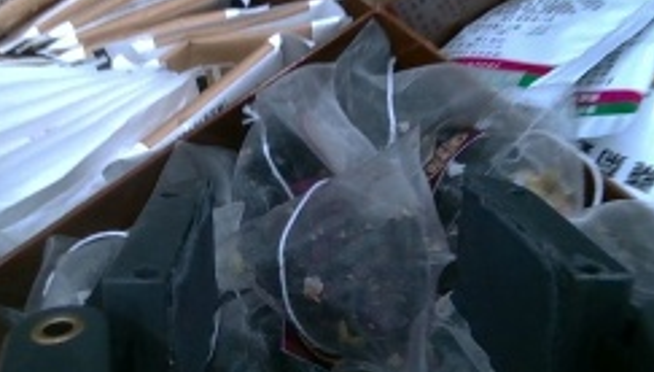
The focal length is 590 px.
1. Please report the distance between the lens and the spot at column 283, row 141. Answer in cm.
Approximately 13.9 centimeters.
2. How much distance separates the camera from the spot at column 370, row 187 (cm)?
Approximately 13.5 centimeters.
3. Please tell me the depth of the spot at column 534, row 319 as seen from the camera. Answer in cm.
Approximately 7.7 centimeters.
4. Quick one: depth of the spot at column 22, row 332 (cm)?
Approximately 6.3 centimeters.
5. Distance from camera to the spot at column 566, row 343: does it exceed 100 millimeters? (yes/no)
No.
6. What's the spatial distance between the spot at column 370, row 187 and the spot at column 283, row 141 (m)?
Approximately 0.023 meters.
